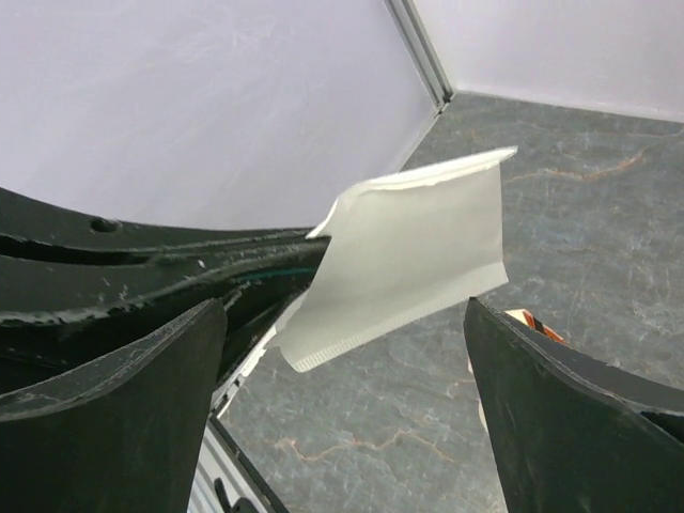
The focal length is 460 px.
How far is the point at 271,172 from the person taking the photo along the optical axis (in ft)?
2.370

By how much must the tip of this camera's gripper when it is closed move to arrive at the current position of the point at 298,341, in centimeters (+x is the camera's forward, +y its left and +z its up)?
(5.3, 1.9, -1.9)

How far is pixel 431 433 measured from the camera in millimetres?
550

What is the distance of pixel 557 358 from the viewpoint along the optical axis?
0.306ft

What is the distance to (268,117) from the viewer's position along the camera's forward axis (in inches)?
26.98

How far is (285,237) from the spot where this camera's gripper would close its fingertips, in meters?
0.038

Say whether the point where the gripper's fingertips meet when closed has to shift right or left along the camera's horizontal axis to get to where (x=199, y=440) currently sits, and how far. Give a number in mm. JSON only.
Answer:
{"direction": "left", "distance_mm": 39}

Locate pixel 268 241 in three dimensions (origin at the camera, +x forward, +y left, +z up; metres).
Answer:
(0.168, 0.026, 0.006)

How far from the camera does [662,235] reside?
0.527 m

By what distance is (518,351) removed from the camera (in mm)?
103

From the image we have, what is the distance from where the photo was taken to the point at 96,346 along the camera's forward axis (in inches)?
5.50

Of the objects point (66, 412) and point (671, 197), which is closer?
point (66, 412)

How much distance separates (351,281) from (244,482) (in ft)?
1.880

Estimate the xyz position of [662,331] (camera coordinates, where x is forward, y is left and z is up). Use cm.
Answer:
(47.8, -34.0, -8.0)

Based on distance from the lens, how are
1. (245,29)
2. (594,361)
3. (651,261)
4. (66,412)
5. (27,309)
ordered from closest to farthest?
(66,412)
(594,361)
(27,309)
(651,261)
(245,29)

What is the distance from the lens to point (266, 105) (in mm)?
676

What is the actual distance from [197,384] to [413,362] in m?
0.515

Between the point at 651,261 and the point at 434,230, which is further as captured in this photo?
the point at 651,261

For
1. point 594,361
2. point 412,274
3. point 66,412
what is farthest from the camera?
point 412,274

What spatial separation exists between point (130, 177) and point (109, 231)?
0.490 metres

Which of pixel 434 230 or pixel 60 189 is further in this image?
pixel 60 189

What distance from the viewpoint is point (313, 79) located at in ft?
2.326

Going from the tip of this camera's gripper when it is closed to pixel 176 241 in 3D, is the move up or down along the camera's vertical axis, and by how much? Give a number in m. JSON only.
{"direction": "up", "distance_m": 0.023}

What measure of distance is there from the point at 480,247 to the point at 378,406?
46.1 centimetres

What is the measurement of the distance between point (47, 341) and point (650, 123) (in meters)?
0.718

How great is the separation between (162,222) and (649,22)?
2.145 feet

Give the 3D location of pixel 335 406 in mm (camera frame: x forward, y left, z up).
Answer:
(636, 9, -208)
